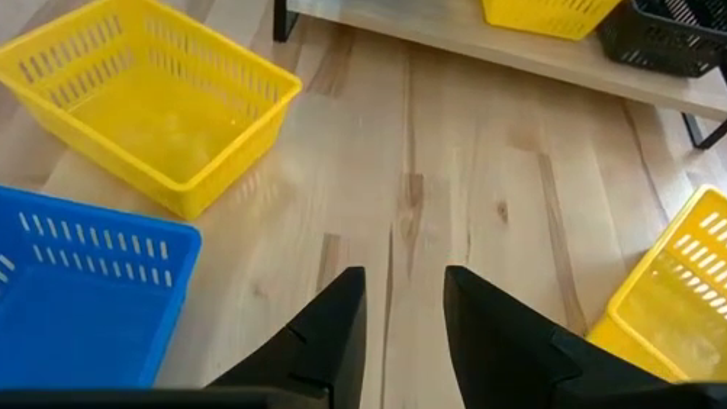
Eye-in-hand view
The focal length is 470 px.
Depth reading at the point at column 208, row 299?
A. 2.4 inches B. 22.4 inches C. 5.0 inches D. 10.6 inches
D. 10.6 inches
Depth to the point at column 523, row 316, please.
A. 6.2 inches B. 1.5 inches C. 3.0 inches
C. 3.0 inches
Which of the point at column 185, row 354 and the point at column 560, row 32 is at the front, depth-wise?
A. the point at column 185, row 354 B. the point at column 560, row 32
A. the point at column 185, row 354
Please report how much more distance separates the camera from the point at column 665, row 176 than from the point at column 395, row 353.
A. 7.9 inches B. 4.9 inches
B. 4.9 inches
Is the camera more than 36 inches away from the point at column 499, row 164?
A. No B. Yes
A. No
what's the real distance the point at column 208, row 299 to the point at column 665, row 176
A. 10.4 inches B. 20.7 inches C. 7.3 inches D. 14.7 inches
D. 14.7 inches
